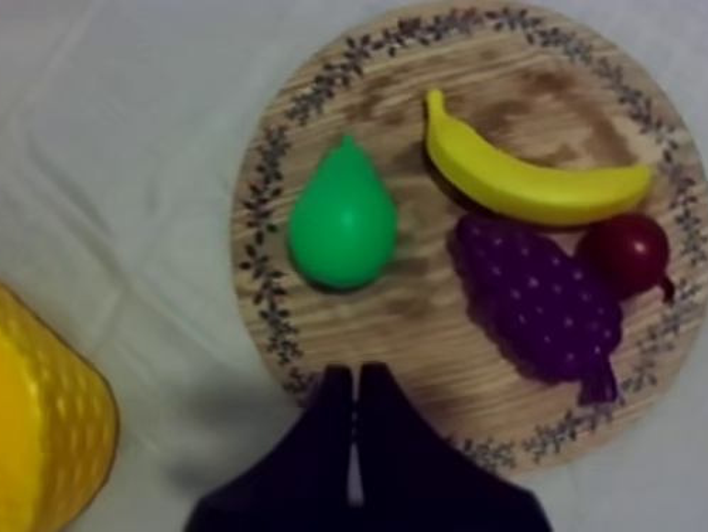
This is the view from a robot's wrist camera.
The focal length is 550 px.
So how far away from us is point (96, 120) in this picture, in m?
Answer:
0.400 m
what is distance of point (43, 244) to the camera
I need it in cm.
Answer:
39.8 cm
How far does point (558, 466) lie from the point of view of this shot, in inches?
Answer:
12.2 in
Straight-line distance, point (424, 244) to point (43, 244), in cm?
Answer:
30.4 cm
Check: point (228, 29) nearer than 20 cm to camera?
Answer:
No
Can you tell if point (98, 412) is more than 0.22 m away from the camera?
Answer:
Yes
